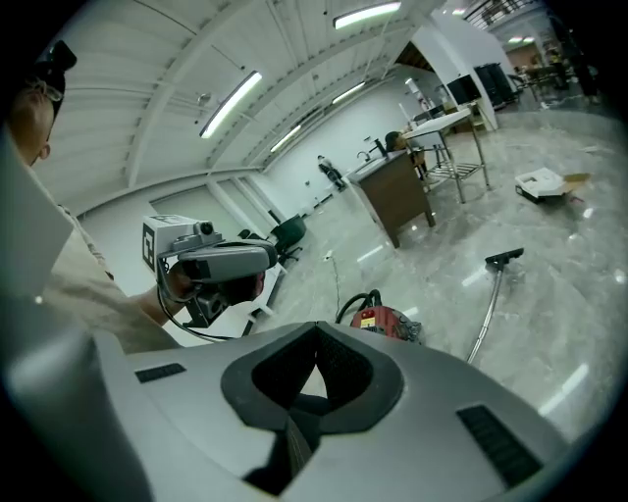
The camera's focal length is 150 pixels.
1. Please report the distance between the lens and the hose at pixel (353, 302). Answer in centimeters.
123 cm
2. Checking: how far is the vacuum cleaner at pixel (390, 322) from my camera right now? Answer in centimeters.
51 cm
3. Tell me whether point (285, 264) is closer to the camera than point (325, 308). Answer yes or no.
no
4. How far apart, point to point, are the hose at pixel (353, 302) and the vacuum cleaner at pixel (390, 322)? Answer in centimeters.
74 cm
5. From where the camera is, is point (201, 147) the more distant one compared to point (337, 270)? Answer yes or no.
yes
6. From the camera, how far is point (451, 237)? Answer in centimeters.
97 cm
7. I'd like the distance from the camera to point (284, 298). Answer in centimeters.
208 cm
